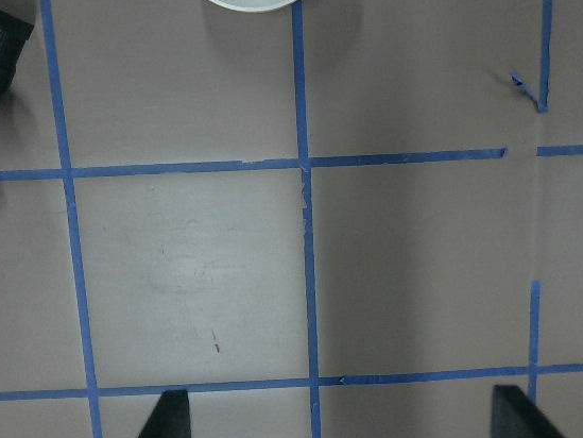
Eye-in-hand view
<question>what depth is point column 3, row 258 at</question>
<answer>About 20.3 inches</answer>
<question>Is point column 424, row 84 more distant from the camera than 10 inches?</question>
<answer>Yes</answer>
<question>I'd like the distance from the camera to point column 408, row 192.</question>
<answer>About 19.8 inches</answer>
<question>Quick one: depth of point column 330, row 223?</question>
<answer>About 20.1 inches</answer>
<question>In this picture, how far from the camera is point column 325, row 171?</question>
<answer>About 19.7 inches</answer>
